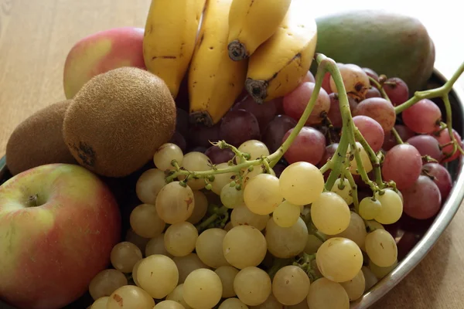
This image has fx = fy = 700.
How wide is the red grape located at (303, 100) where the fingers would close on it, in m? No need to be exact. Approx. 0.02 metres
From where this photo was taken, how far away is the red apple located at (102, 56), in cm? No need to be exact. Approx. 43 centimetres
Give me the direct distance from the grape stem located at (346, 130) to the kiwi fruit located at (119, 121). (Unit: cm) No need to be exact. Approx. 11 centimetres
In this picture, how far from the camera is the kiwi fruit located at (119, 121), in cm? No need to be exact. Approx. 35 centimetres
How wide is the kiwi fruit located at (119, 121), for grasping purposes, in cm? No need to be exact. Approx. 5 centimetres
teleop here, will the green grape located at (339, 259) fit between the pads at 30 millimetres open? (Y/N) Y
